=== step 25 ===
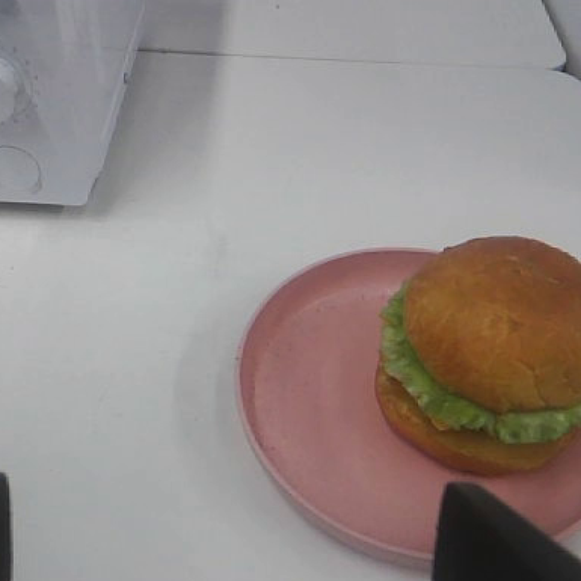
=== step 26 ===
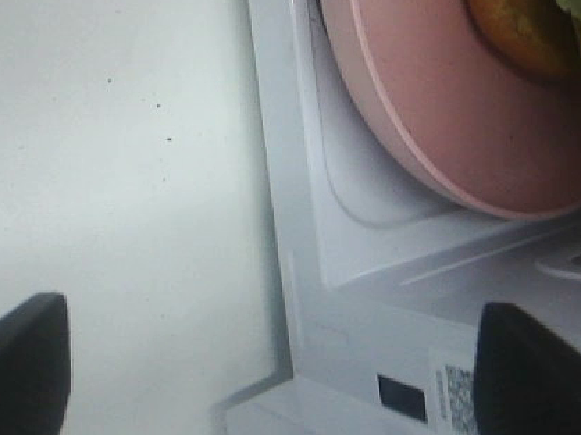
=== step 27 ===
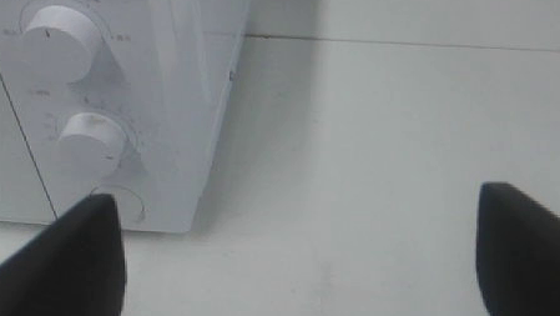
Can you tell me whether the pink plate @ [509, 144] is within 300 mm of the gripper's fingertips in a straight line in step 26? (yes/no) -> yes
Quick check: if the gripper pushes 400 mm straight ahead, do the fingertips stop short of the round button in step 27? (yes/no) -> no
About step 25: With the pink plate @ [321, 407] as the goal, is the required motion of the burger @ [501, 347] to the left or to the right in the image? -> left
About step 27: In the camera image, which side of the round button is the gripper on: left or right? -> right
